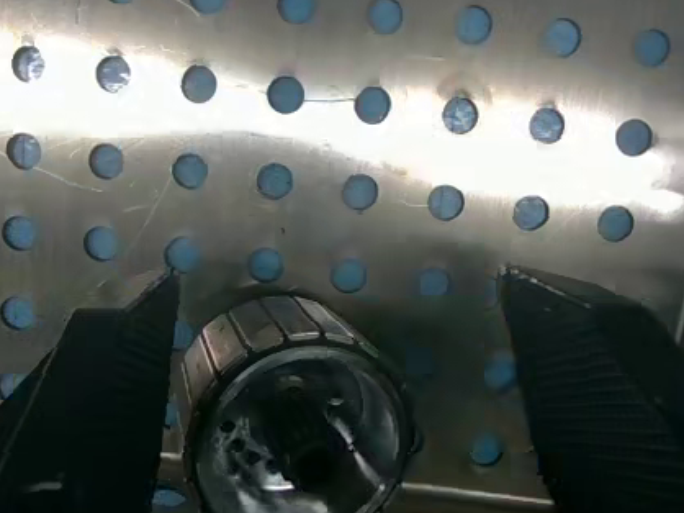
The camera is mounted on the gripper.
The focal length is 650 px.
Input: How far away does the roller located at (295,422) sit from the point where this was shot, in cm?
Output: 10
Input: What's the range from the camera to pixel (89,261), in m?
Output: 0.12
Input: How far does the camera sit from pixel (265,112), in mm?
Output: 116
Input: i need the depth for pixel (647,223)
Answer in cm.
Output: 13
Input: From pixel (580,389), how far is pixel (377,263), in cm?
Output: 5
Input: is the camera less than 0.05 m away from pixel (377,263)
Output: no
